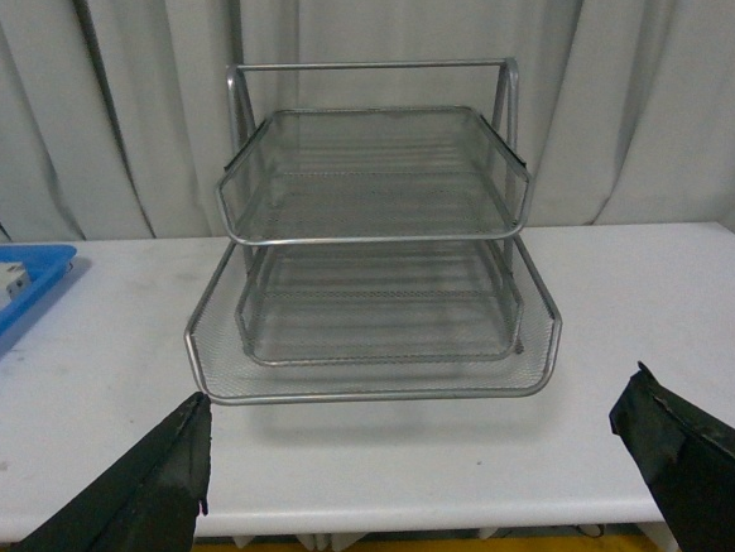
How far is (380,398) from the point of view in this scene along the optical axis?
1.107 ft

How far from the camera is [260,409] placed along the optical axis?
463 millimetres

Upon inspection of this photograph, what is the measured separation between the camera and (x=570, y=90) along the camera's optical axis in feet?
2.174

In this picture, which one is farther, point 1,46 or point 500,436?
point 1,46

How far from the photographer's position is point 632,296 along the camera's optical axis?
0.634 metres

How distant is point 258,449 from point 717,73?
706 mm

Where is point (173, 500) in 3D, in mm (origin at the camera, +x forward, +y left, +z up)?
(81, 32, -37)

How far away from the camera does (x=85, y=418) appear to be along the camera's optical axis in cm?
45.5

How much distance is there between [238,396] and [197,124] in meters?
0.435

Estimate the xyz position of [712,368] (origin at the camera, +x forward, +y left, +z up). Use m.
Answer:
(0.515, -0.351, -0.094)

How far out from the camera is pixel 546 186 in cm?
74.7

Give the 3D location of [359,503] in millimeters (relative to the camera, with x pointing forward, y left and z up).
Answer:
(381, 6, -174)

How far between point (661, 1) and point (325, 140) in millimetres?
443

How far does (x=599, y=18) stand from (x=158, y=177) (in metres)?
0.605

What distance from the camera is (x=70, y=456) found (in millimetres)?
417

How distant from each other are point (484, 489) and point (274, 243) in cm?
25.4

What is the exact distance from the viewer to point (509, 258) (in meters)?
0.483

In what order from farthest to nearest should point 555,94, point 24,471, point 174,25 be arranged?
point 555,94
point 174,25
point 24,471

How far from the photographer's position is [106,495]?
0.229 ft

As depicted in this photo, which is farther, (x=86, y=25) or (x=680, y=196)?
(x=680, y=196)

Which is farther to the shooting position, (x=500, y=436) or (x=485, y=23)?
(x=485, y=23)

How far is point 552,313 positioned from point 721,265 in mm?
503

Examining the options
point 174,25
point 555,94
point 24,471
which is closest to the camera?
point 24,471
